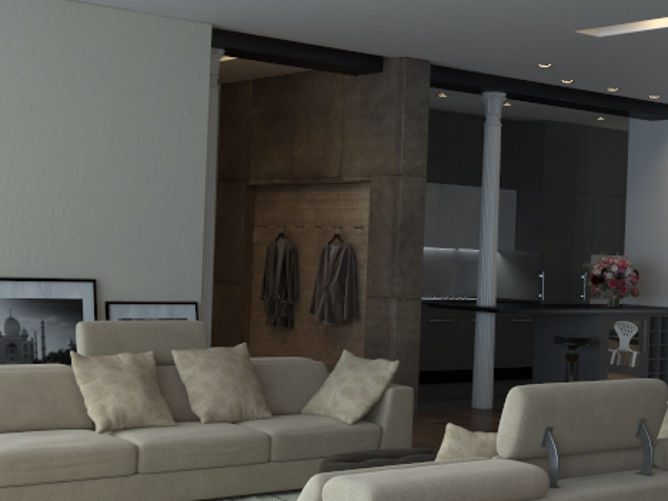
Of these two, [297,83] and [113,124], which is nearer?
[113,124]

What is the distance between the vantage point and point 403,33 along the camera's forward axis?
925cm

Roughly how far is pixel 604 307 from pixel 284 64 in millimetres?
4058

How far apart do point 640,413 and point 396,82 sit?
611 centimetres

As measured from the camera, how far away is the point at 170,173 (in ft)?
30.0

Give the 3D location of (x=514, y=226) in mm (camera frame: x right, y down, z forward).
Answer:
(2115, -285, 14721)

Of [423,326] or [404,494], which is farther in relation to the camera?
[423,326]

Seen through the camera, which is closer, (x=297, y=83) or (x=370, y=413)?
(x=370, y=413)

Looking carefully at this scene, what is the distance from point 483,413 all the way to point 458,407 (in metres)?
0.42

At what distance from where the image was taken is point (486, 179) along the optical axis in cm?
1150

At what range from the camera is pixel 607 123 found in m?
14.5

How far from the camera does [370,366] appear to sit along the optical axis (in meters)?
7.66

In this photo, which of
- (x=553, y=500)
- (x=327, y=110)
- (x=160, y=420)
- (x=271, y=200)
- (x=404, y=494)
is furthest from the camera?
(x=271, y=200)

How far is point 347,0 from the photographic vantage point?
816cm

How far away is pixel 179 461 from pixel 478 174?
829 cm

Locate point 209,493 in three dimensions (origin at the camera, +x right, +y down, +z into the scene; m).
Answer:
(-0.66, 1.29, 6.83)

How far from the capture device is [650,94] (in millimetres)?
11853

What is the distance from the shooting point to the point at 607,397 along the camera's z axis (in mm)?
4552

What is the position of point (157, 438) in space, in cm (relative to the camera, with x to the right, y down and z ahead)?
(-91, 98, 671)

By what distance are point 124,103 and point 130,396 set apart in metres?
2.68

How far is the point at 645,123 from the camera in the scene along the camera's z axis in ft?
43.2

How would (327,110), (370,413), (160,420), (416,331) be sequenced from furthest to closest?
(327,110) > (416,331) > (370,413) > (160,420)

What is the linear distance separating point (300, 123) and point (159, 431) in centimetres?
514
